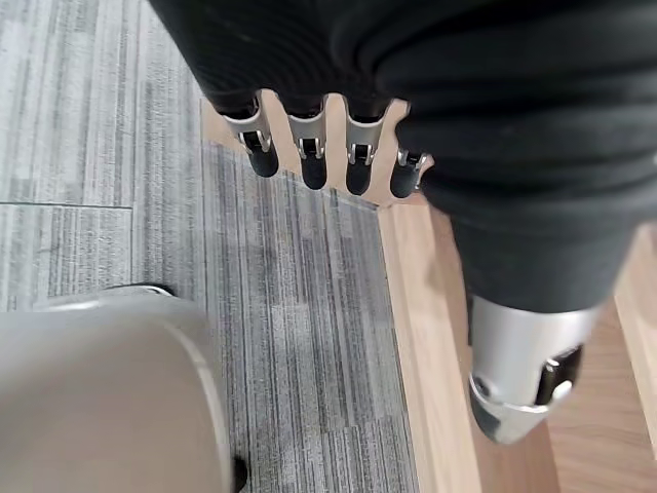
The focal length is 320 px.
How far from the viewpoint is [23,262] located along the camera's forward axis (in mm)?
424

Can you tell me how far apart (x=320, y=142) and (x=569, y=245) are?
0.393ft

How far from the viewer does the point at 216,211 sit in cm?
54.4

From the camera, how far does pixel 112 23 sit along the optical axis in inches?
21.21

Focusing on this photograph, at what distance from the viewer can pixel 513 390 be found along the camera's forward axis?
6.9cm

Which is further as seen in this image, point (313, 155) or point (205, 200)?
point (205, 200)

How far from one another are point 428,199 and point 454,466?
0.637m

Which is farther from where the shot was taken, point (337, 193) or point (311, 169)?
point (337, 193)

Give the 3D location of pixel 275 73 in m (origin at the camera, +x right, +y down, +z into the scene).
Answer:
(-0.013, -0.042, 0.071)

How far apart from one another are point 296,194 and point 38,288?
40.9 cm

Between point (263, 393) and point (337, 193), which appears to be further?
point (337, 193)

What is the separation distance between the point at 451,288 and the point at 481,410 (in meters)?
0.596

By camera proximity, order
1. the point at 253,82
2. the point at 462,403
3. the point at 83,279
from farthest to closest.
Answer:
the point at 462,403
the point at 83,279
the point at 253,82

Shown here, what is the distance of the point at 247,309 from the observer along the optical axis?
52.9 centimetres

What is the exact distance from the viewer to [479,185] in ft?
0.177

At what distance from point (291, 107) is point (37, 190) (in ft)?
1.741

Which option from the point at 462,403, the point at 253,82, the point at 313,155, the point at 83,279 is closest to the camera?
the point at 253,82

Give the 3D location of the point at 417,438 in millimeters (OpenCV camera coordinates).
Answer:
(149, 316, 579)

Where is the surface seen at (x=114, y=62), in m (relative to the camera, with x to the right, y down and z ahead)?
(-0.363, -0.333, 0.526)

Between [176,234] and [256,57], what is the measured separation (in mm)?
503

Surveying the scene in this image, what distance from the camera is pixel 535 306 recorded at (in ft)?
0.190

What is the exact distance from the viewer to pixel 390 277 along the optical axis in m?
0.641

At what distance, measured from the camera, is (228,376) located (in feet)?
1.617
